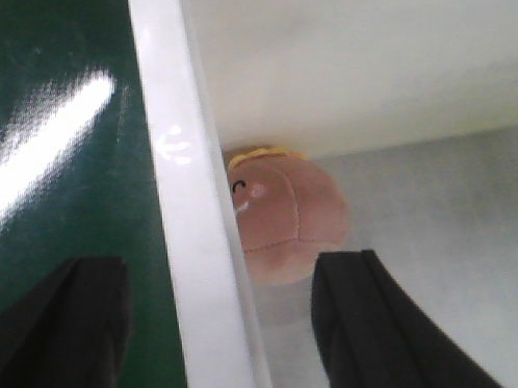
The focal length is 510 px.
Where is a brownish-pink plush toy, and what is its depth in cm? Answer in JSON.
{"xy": [291, 212], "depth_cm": 28.3}
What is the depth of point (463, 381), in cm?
7.2
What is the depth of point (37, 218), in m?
0.35
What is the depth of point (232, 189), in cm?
28.8
